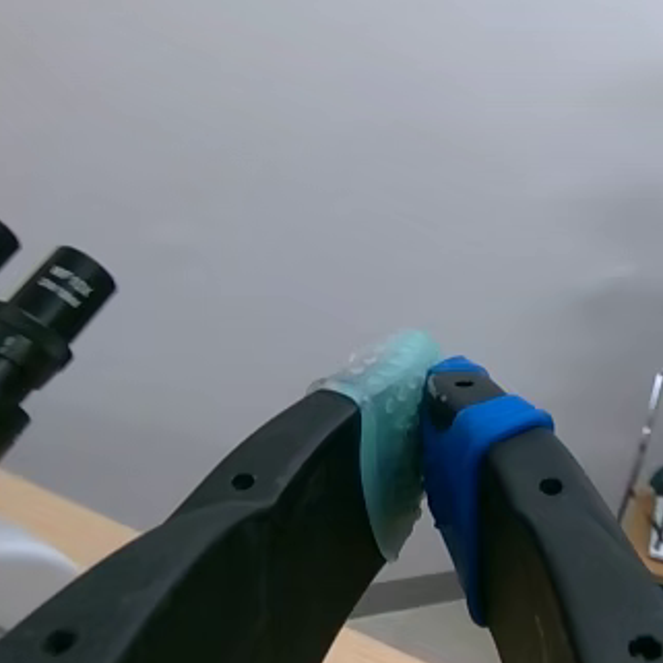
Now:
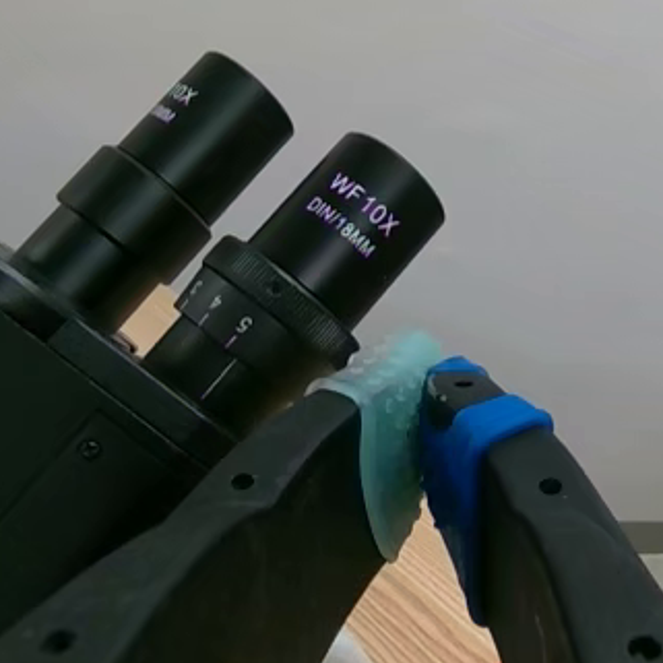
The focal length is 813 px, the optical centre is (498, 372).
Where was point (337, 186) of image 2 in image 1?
[55, 272]
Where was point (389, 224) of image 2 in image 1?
[87, 290]
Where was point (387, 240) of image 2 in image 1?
[86, 299]
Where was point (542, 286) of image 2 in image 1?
[234, 379]
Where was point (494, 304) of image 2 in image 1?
[191, 399]
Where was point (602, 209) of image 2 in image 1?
[280, 308]
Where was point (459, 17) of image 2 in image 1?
[134, 151]
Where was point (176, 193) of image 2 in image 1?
out of view
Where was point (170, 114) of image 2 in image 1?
out of view
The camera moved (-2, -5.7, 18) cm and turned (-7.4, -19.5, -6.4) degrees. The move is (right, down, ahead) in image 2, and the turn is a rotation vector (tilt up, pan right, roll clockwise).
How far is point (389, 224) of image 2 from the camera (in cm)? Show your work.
Match in image 1: (87, 290)
Lens distortion: small
With the camera's turn undone = (87, 290) rotated by (7.4, 19.5, 6.4) degrees = (404, 167)
Disparity in y = 167 − 224 = -57 px
Pixels from centre = 167 − 372 = -205 px
Depth = (focal length × move down − pixels from centre × move ahead) / disparity = (813 × (-5.7) − (-205) × 18) / (-57) = (-4634.1 − (-3690)) / (-57) = -944.1 / (-57) = 16.6 cm
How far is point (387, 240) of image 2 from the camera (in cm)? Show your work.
Match in image 1: (86, 299)
Lens distortion: small
With the camera's turn undone = (86, 299) rotated by (7.4, 19.5, 6.4) degrees = (403, 176)
Disparity in y = 176 − 240 = -64 px
Pixels from centre = 176 − 372 = -196 px
Depth = (focal length × move down − pixels from centre × move ahead) / disparity = (813 × (-5.7) − (-196) × 18) / (-64) = (-4634.1 − (-3528)) / (-64) = -1106.1 / (-64) = 17.3 cm
